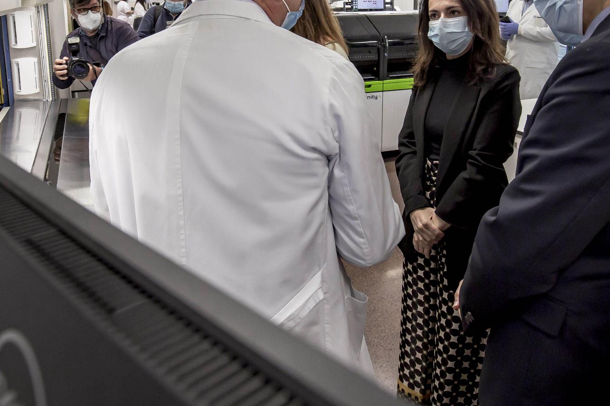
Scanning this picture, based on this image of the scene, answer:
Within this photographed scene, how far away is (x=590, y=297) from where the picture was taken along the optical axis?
1126 mm

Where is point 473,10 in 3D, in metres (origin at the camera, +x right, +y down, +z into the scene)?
(0.55, -0.64, 1.92)

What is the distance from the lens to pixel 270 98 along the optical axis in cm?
102

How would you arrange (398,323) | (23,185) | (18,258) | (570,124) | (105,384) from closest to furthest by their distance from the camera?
(105,384), (18,258), (23,185), (570,124), (398,323)

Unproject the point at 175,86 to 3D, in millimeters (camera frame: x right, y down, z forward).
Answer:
(-235, -212, 1023)

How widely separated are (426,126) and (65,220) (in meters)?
1.75

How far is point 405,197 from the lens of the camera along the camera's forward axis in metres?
2.02

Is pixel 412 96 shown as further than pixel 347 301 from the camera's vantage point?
Yes

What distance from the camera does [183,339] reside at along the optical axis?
0.78ft

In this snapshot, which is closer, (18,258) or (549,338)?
(18,258)

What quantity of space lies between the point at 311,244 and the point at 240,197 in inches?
7.7

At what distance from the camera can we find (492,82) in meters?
1.81

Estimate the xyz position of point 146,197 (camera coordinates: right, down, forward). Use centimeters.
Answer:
(-30, -1, 107)

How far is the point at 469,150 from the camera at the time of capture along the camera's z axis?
1.85 meters

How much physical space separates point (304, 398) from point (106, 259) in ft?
0.48

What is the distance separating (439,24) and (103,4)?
3.73 m

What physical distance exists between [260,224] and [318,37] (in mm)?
1377

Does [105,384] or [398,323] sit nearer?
[105,384]

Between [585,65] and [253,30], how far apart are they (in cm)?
58

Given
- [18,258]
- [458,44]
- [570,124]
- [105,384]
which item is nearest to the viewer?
[105,384]

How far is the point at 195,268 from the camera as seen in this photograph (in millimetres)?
1106

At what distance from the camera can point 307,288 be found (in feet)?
3.92

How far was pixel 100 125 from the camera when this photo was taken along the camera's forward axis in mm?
1139
